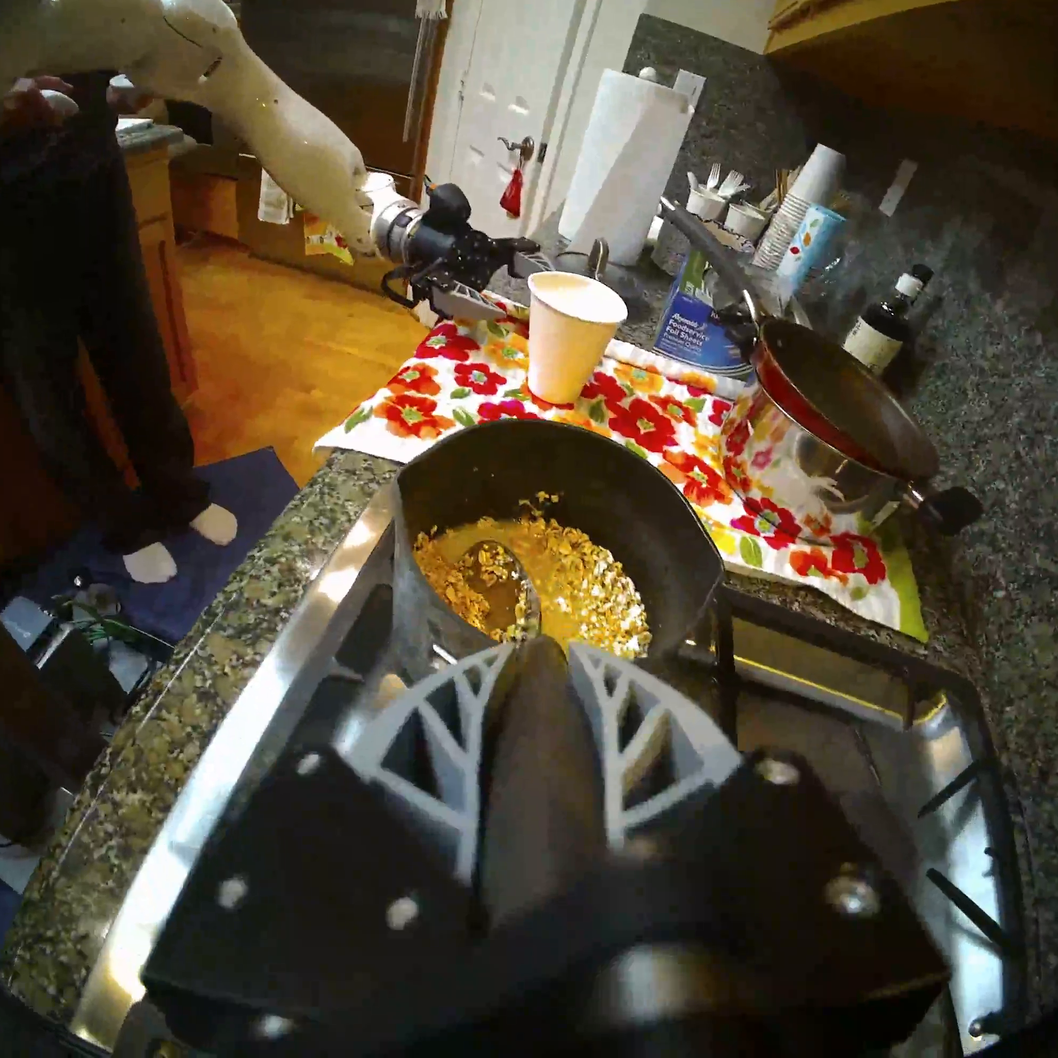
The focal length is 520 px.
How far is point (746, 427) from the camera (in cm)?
47.9
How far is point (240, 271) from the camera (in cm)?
235.0
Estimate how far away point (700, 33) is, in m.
1.034
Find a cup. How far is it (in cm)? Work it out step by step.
Position in the image: (575, 339)
Opposite edges: (576, 398), (577, 274)
Apparent size = √((577 - 576)² + (398 - 274)²) = 124 px
Real size ≈ 12.0 cm
Depth = focal length × real size / apparent size = 520 × 12.0 / 124 = 50.3 cm
